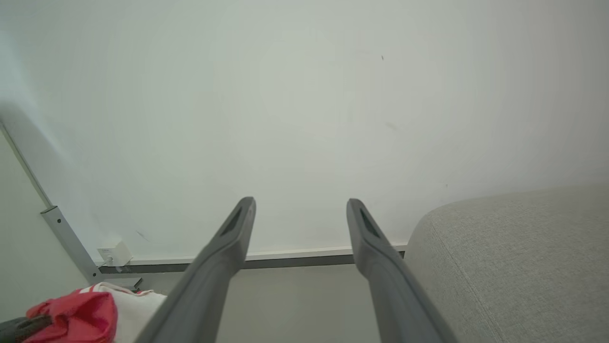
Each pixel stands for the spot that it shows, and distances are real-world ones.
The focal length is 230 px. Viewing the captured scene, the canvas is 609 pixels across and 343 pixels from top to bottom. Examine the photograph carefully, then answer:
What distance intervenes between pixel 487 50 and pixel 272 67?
0.478 metres

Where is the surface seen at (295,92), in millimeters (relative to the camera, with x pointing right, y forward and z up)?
(-21, 572, 239)

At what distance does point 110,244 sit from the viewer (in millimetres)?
872

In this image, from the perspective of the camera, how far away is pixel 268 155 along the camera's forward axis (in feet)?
2.142

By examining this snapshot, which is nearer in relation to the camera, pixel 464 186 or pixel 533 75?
pixel 533 75

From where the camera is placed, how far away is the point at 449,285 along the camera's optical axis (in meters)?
0.298

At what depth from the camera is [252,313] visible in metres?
0.677

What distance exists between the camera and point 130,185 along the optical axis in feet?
2.499

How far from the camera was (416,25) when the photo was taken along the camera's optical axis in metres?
0.480

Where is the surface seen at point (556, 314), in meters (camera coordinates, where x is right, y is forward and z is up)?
(0.236, 0.201, -0.117)

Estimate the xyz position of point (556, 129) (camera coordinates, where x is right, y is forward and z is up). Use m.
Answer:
(0.604, 0.525, 0.144)

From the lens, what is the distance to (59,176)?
78.8 centimetres

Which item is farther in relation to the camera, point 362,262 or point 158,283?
point 158,283

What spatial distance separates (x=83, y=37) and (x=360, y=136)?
772 millimetres

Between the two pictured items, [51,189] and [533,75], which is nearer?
[533,75]

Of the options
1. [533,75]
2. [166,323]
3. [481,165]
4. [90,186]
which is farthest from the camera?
[90,186]

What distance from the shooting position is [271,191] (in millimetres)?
701

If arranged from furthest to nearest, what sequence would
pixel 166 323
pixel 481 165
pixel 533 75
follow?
pixel 481 165, pixel 533 75, pixel 166 323

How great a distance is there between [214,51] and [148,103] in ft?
0.812

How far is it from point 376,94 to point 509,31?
0.293 m

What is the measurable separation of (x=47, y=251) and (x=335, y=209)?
892 millimetres

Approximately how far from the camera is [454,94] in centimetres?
52.7

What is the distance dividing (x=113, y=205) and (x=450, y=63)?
1101 mm
